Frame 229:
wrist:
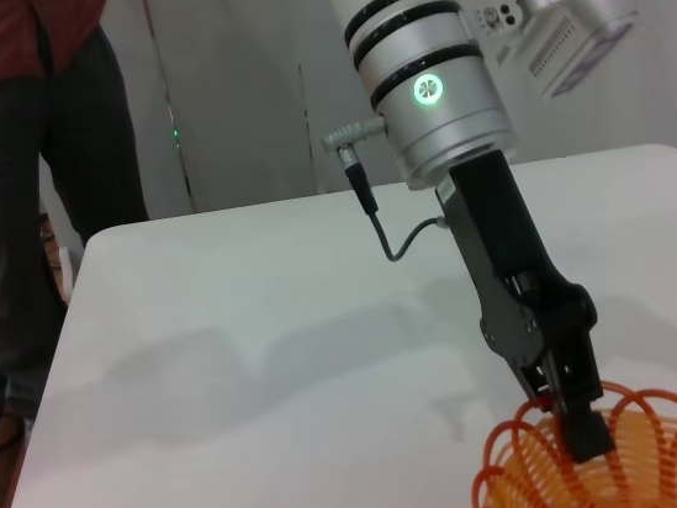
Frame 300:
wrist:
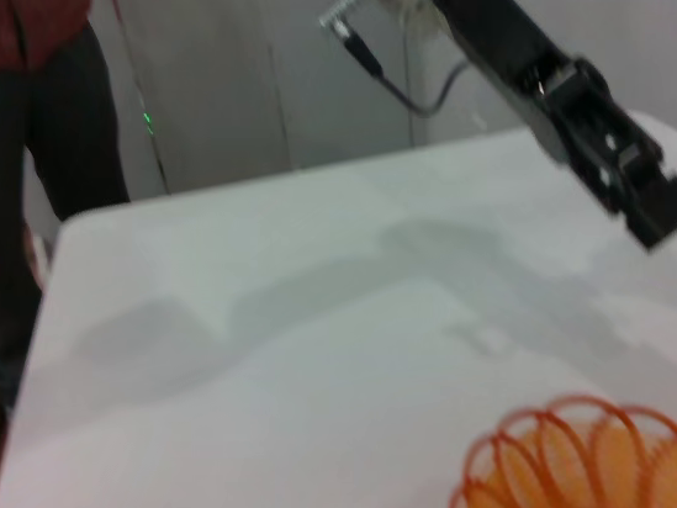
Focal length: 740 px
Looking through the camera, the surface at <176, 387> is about 48.5 centimeters away.
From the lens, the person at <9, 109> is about 112.5 centimeters away.
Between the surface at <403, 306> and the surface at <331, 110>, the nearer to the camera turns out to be the surface at <403, 306>.
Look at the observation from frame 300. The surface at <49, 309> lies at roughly 57.9 centimeters from the camera.
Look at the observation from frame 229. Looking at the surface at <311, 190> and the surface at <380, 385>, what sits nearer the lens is the surface at <380, 385>.
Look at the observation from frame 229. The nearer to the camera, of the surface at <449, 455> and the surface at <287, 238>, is the surface at <449, 455>.
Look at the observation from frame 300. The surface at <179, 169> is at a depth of 202.4 centimeters.
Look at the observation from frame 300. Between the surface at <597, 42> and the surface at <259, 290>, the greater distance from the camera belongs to the surface at <597, 42>.
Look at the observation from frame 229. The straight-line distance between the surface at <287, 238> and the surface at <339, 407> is 24.3 centimeters.
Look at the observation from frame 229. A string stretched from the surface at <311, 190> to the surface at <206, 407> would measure 162.0 centimeters.
